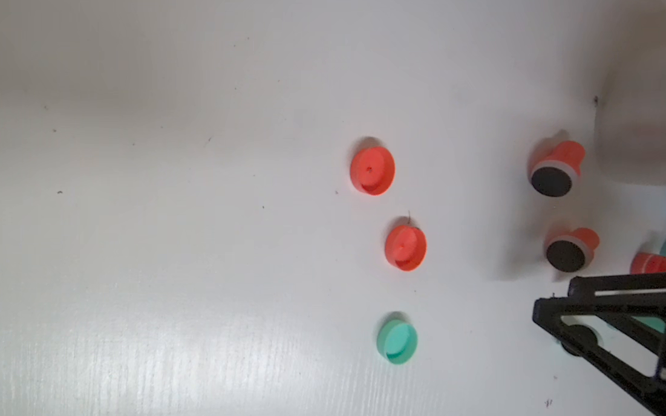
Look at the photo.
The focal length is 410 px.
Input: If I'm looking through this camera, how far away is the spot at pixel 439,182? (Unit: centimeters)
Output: 28.5cm
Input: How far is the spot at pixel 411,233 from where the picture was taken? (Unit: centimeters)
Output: 27.5cm
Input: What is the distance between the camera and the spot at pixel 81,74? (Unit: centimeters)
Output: 16.0cm
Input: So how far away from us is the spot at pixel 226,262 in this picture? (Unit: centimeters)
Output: 20.9cm
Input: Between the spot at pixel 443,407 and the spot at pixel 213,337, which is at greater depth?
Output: The spot at pixel 443,407
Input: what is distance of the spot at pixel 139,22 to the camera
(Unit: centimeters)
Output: 17.2cm
